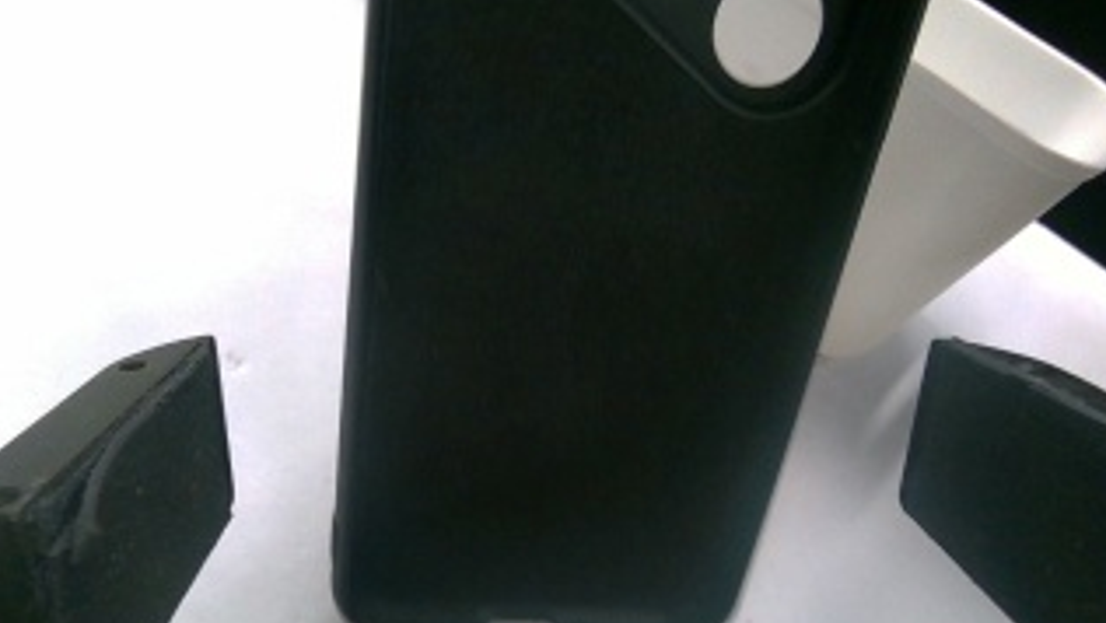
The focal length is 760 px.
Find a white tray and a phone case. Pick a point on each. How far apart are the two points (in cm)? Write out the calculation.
White tray: at (967, 187), depth: about 20.3 cm
Phone case: at (586, 292), depth: about 11.7 cm
Difference in the image plane: about 12.0 cm
Depth difference = 20.3 - 11.7 = 8.6 cm
Straight-line distance = sqrt(difference in the image plane^2 + depth difference^2) = sqrt(12.0^2 + 8.6^2) = 14.8 cm
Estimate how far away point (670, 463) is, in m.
0.131
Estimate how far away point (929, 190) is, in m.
0.209
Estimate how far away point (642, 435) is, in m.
0.128
